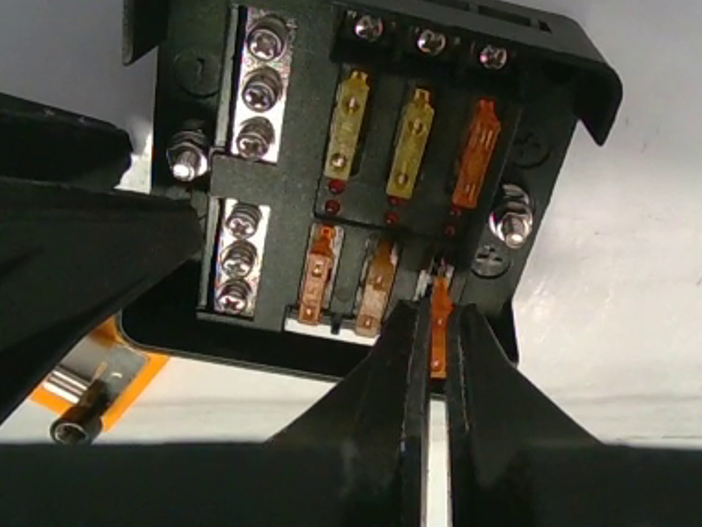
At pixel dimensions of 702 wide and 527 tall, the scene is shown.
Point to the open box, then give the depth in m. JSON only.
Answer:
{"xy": [207, 180], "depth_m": 0.153}

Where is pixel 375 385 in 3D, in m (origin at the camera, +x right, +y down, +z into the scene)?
(0.004, 0.016, 0.098)

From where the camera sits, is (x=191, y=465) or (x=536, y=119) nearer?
(x=191, y=465)

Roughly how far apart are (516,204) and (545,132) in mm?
17

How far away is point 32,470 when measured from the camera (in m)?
0.04

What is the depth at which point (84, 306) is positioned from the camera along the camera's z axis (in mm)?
141

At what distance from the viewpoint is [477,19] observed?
0.13 m

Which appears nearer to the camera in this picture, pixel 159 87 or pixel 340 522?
pixel 340 522

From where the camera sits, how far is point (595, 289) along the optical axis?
188mm

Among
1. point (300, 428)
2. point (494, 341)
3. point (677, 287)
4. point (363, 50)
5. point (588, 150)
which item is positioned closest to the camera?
point (300, 428)

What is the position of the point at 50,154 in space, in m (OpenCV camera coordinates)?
(-0.059, -0.022, 0.153)

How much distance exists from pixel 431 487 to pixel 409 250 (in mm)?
70

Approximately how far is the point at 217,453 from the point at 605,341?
0.18 meters

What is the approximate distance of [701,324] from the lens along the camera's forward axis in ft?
0.63

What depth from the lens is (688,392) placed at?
0.681ft

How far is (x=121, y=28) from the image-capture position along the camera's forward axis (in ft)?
0.52

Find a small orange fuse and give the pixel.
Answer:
(440, 309)

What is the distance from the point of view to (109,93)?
0.544 ft
